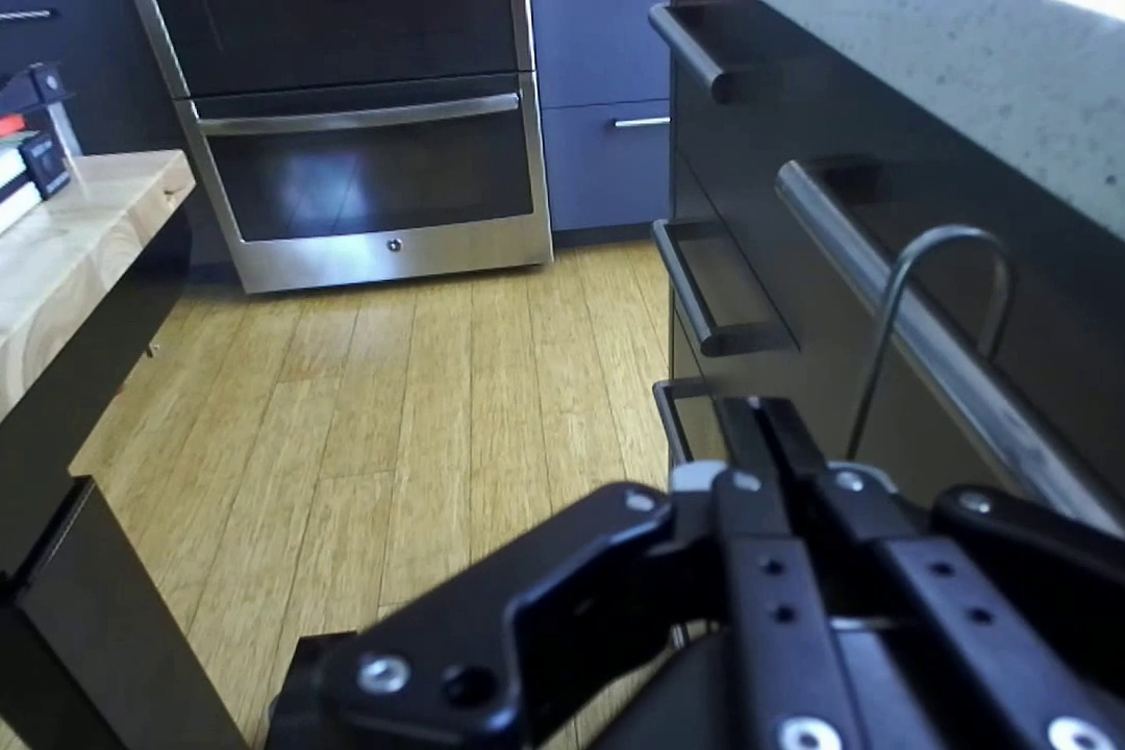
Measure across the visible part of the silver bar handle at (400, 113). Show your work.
True size ≈ 64.5 cm
Opposite edges: (200, 130), (519, 103)
Size in the image = √((519 − 200)² + (130 − 103)²) = 320 px
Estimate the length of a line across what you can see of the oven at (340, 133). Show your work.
True size ≈ 71.9 cm
Opposite edges: (187, 147), (538, 115)
Size in the image = √((538 − 187)² + (147 − 115)²) = 352 px
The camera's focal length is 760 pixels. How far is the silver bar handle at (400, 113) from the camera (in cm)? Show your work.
Distance from the camera = focal length × true size / size in the image = 760 × 64.5 / 320 = 153.2 cm
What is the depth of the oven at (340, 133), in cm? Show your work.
Distance from the camera = focal length × true size / size in the image = 760 × 71.9 / 352 = 155.2 cm
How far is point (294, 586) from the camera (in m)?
1.119
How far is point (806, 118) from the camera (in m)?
0.320
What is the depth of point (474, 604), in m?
0.097
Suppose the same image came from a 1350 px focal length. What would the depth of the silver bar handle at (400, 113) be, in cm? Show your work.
Distance from the camera = focal length × true size / size in the image = 1350 × 64.5 / 320 = 272.1 cm
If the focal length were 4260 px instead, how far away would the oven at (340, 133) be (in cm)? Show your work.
Distance from the camera = focal length × true size / size in the image = 4260 × 71.9 / 352 = 870.2 cm
